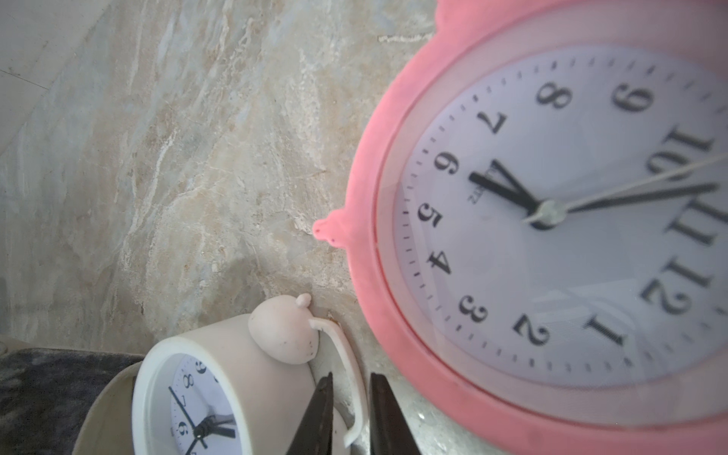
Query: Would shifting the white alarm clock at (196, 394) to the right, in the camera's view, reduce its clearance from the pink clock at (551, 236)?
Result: Yes
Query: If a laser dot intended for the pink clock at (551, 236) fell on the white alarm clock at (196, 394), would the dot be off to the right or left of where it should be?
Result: Left
